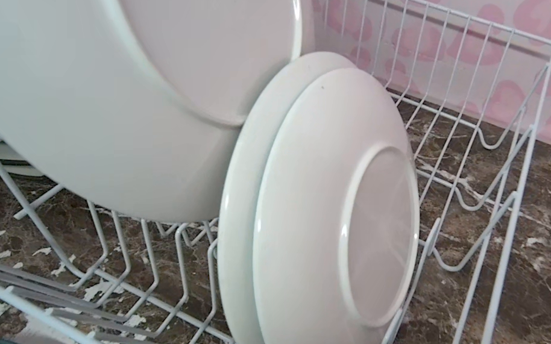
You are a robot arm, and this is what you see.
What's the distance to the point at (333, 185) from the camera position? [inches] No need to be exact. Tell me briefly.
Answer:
The estimated depth of the point at (333, 185) from the camera is 8 inches.
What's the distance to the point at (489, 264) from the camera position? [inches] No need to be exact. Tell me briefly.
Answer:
The estimated depth of the point at (489, 264) from the camera is 14 inches.
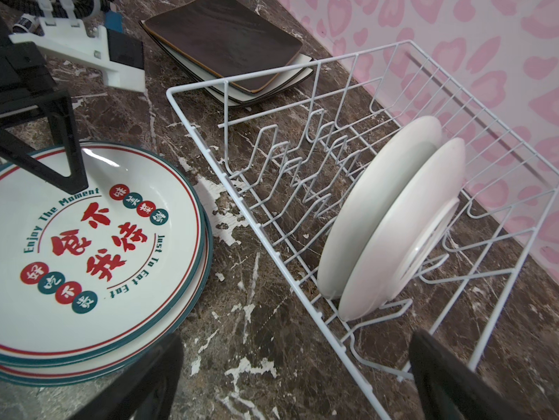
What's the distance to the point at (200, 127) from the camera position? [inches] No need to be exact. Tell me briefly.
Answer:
The estimated depth of the point at (200, 127) from the camera is 14 inches.
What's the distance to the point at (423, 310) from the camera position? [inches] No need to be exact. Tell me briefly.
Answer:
The estimated depth of the point at (423, 310) from the camera is 12 inches.
